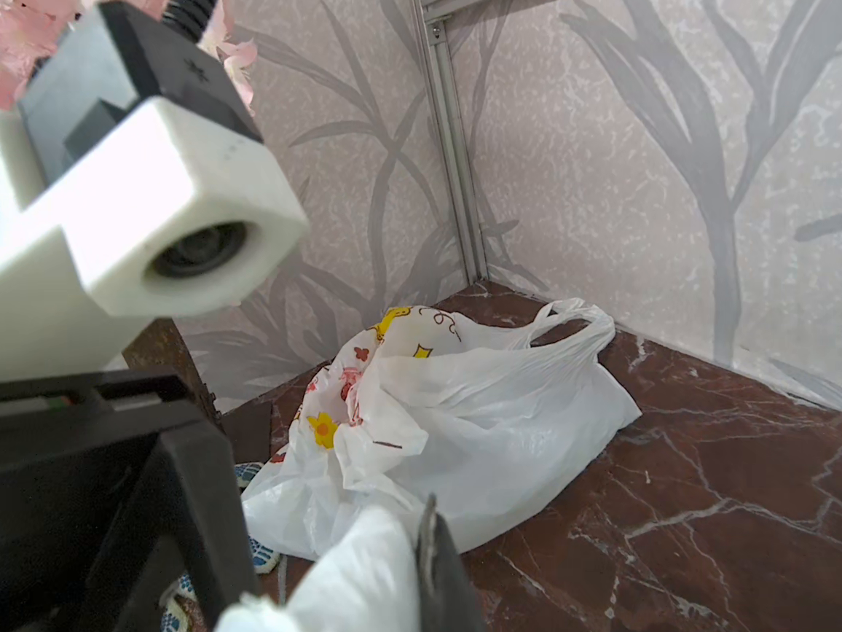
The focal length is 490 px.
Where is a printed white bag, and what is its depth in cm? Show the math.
Location: (467, 417)
Opposite edges: (289, 436), (633, 419)
Apparent size = √((633 - 289)² + (436 - 419)²) = 344 px
True size ≈ 29.4 cm
Distance = focal length · true size / apparent size = 490 · 29.4 / 344 = 41.9 cm
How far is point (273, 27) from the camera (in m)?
0.64
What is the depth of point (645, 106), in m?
0.49
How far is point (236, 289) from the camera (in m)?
0.09
